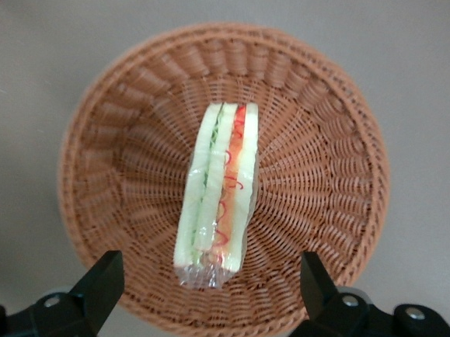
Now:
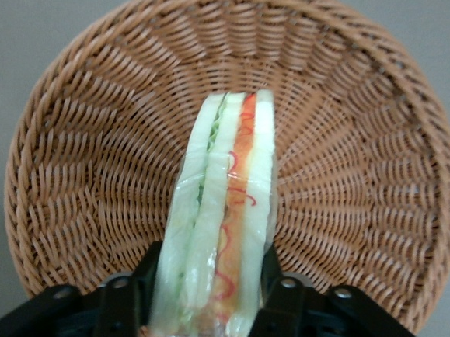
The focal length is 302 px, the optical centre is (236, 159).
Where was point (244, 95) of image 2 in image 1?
[236, 106]
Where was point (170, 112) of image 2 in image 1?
[180, 115]
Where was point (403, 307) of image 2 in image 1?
[343, 265]
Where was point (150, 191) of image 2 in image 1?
[162, 173]
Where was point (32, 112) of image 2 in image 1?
[81, 112]
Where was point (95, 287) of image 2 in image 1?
[119, 243]
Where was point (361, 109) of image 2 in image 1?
[323, 119]
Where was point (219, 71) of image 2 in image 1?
[218, 85]
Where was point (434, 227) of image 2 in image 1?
[368, 209]
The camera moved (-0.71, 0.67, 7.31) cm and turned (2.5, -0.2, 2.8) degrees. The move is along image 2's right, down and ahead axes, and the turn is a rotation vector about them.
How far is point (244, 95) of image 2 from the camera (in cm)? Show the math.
In image 1: (236, 106)
Lens distortion: small
Without the rotation = (236, 106) rotated by (-2.5, 0.2, -2.8) degrees = (235, 120)
Parallax in y = 120 − 95 = 25 px
Pixels from centre = 120 − 159 = -39 px
Depth = (focal length × move down − pixels from centre × move ahead) / parallax = (302 × 0.67 − (-39) × 7.31) / 25 = (202.34 − (-285.09)) / 25 = 487.43 / 25 = 19.5 cm
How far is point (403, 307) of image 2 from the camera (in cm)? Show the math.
In image 1: (343, 265)
Lens distortion: small
Without the rotation = (343, 265) rotated by (-2.5, 0.2, -2.8) degrees = (351, 275)
Parallax in x = 351 − 403 = -52 px
Pixels from centre = 351 − 236 = 115 px
Depth = (focal length × move right − pixels from centre × move ahead) / parallax = (302 × (-0.71) − 115 × 7.31) / (-52) = (-214.42 − 840.65) / (-52) = -1055.07 / (-52) = 20.3 cm
